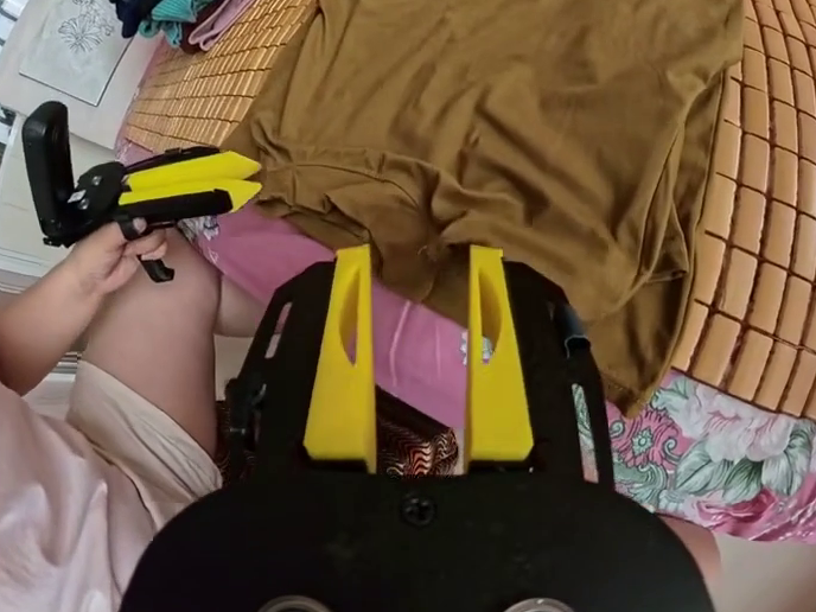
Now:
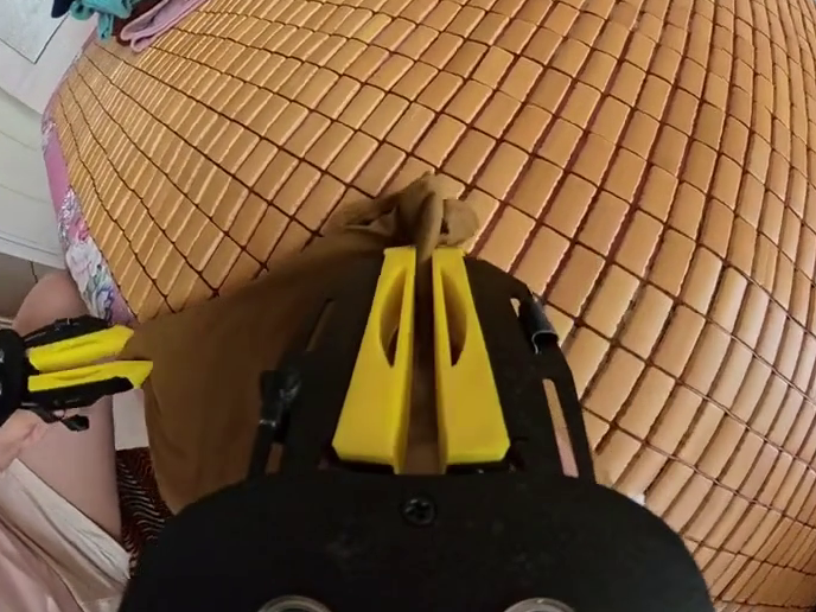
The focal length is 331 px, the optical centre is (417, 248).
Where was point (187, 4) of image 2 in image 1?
[241, 5]
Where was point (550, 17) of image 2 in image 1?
out of view
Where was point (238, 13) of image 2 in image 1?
out of view
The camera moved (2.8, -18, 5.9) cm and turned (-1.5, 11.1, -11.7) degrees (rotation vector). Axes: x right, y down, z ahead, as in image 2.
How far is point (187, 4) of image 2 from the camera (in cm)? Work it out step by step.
Same point in image 1: (241, 5)
Lens distortion: too large to triangulate
Estimated depth: about 35.6 cm
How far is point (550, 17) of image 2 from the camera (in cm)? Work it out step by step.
Same point in image 1: out of view, so can't triangulate
Estimated depth: about 23.6 cm
